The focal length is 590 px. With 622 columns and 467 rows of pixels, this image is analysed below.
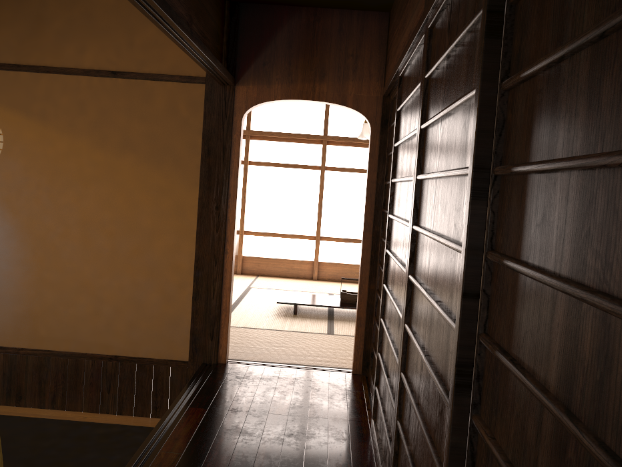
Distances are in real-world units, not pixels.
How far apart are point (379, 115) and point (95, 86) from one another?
204 centimetres

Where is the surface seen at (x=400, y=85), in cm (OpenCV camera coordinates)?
(49, -80, 319)

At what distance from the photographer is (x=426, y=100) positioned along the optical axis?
7.36 ft

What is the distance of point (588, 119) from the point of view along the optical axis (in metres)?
0.89

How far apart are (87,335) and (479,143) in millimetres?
3750

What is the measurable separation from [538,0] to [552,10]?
10 cm

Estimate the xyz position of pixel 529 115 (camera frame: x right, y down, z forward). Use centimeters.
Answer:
(44, -23, 117)

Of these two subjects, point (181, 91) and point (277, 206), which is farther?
point (277, 206)

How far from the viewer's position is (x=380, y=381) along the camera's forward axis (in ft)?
10.5

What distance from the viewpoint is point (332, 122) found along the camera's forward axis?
41.3 ft

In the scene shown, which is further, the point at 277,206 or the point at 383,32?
the point at 277,206

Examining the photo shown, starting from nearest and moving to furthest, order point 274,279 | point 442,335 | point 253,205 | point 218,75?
point 442,335
point 218,75
point 274,279
point 253,205

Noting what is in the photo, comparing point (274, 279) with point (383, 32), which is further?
point (274, 279)

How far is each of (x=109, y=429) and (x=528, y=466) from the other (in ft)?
12.0

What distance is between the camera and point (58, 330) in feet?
14.3

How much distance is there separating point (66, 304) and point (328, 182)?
8.68 m

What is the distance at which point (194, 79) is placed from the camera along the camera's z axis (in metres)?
4.18

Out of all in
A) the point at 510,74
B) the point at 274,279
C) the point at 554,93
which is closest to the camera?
the point at 554,93

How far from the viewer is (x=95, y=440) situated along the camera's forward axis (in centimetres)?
395

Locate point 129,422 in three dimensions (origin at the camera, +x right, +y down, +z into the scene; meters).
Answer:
(-1.29, 1.35, 4.27)

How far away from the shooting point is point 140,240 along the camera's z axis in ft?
14.1

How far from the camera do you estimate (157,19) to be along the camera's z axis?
258 centimetres

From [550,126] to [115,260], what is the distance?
377 cm
